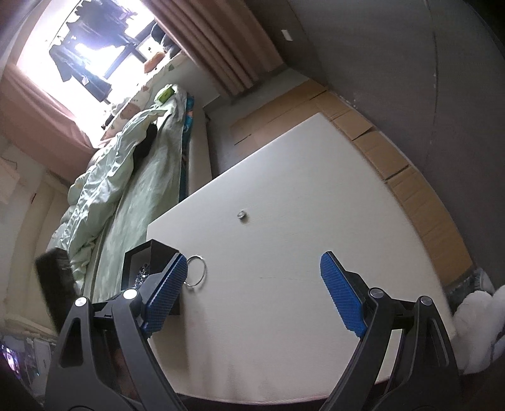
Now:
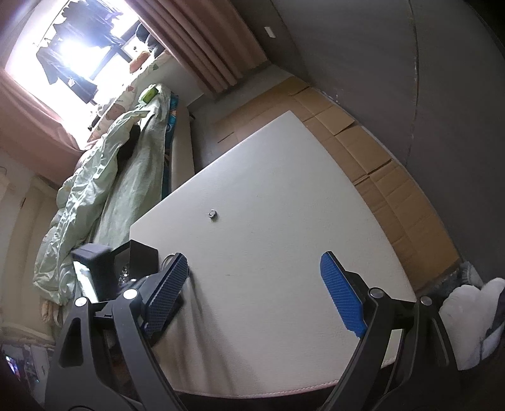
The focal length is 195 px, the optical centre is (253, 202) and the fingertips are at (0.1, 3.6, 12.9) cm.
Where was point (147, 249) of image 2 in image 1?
[168, 249]
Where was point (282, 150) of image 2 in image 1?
[315, 151]
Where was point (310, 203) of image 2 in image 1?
[346, 205]
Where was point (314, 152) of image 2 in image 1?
[347, 154]
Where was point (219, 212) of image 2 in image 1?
[249, 213]
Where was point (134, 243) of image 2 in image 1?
[155, 243]
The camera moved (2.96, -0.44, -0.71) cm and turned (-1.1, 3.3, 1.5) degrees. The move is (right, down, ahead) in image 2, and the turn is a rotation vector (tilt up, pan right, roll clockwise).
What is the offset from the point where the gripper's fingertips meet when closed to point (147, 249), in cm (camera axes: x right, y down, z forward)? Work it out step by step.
Match in image 1: (168, 249)
Lens distortion: too large to triangulate
Estimated depth ≈ 29.8 cm
Right of the camera ≈ -18.6 cm
Down from the camera ≈ 8.3 cm
Offset = (right, down, depth) - fingertips = (-18.6, 8.3, 29.8) - (0.1, 3.6, 12.9) = (-18.7, 4.7, 16.9) cm
Is that point where the fingertips would close? no
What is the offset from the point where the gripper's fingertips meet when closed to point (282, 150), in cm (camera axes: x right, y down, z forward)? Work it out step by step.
Match in image 1: (315, 151)
Lens distortion: too large to triangulate
Estimated depth ≈ 27.2 cm
Right of the camera ≈ 4.2 cm
Down from the camera ≈ -7.5 cm
Offset = (right, down, depth) - fingertips = (4.2, -7.5, 27.2) - (0.1, 3.6, 12.9) = (4.1, -11.1, 14.3) cm
Is that point where the fingertips would close? no
